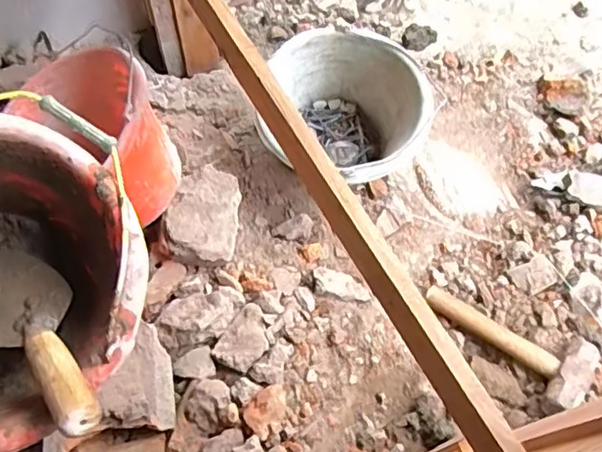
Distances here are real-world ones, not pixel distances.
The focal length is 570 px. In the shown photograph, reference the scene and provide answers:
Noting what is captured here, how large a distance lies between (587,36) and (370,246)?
1063 millimetres

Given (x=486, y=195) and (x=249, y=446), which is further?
(x=486, y=195)

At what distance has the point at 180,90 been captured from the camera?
102.5cm

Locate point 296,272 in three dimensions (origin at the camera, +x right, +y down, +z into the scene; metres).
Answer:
(-0.007, 0.071, 0.876)

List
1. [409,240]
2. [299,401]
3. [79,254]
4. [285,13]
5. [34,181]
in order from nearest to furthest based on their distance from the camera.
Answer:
[34,181]
[79,254]
[299,401]
[409,240]
[285,13]

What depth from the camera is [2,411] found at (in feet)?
1.719

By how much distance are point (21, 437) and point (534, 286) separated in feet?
2.433

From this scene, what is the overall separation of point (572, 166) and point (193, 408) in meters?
0.792

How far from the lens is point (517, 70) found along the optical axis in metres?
1.167

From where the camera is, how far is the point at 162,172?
0.788 metres

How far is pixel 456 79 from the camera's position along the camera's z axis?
3.766 ft

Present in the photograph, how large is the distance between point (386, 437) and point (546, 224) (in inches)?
17.95

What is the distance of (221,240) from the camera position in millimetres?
817

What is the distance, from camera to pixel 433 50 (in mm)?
1179

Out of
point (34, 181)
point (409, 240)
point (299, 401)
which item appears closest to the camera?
point (34, 181)

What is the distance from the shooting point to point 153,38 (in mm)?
1099

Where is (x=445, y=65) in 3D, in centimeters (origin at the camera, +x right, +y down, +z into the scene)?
(29.0, -32.3, 116.2)

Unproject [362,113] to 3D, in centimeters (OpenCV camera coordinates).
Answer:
(10.9, -20.1, 103.0)

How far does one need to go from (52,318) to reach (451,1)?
3.509ft

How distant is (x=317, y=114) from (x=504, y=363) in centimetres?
50.4

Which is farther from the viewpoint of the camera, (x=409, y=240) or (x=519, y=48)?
(x=519, y=48)

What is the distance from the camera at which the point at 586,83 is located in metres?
1.144
